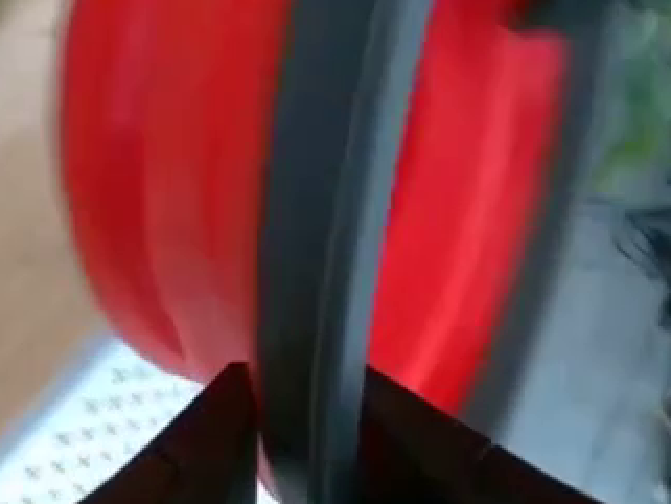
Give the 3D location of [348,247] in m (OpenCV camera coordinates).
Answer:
(0.001, 0.000, 0.068)

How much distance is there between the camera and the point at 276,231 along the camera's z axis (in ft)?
0.236

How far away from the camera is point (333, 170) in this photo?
67 millimetres

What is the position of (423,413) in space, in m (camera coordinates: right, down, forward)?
(0.010, 0.020, 0.085)

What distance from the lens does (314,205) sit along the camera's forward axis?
69 millimetres

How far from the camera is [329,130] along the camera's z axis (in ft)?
0.217

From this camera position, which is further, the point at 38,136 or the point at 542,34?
the point at 38,136

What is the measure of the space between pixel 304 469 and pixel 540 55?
16.4cm

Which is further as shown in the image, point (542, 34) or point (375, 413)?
point (542, 34)

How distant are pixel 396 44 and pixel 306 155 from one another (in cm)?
1.3

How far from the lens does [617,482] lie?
15.358 feet

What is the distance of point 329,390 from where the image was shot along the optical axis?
0.073 m

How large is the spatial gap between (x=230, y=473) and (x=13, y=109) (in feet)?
1.071

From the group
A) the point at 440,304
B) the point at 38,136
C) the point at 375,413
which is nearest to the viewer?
the point at 375,413

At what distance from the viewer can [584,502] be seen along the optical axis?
6.5 centimetres

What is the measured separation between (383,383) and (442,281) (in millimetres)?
105

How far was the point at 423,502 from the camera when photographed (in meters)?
0.071

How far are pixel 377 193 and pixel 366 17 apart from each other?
0.016 metres

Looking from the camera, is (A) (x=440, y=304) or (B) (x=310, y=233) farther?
(A) (x=440, y=304)

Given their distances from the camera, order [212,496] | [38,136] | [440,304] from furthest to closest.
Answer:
[38,136], [440,304], [212,496]

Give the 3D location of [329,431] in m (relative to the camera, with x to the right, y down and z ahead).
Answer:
(-0.001, 0.020, 0.075)

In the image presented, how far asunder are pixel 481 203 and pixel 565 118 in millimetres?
37

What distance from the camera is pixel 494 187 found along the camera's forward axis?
20.8 centimetres
